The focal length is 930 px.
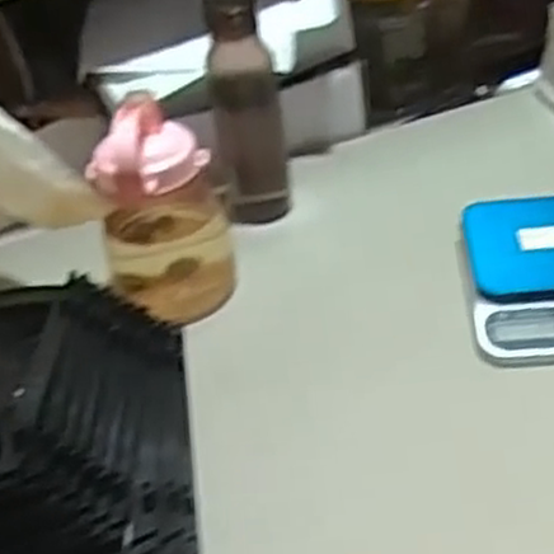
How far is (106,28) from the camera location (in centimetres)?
100.2

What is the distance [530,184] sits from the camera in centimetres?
96.2

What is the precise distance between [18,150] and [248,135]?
0.26 m

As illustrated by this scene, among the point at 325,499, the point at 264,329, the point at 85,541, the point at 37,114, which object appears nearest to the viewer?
the point at 85,541

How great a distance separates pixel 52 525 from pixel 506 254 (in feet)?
1.50

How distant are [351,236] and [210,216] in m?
0.17

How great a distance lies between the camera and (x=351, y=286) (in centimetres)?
91.7

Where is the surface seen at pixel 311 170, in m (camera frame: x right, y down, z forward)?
(0.040, -0.121, 1.071)

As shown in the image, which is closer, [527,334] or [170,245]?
[527,334]

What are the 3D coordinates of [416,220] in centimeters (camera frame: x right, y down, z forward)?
(14.6, -5.9, 97.5)

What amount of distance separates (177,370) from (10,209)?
19.8cm

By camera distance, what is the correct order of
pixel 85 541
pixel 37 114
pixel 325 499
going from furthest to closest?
pixel 37 114, pixel 325 499, pixel 85 541

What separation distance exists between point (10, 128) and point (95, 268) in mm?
242

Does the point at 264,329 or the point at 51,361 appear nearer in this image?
the point at 51,361

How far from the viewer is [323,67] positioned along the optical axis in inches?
41.99

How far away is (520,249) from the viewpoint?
84.7 cm

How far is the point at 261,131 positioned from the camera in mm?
946

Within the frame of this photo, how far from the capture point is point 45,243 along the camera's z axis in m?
0.94

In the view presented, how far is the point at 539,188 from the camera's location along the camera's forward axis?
3.134 ft

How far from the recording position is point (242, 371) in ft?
2.73

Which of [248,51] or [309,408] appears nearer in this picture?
[309,408]

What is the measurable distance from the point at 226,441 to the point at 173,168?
9.26 inches

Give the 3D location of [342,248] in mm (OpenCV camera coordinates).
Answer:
(68, -29, 960)
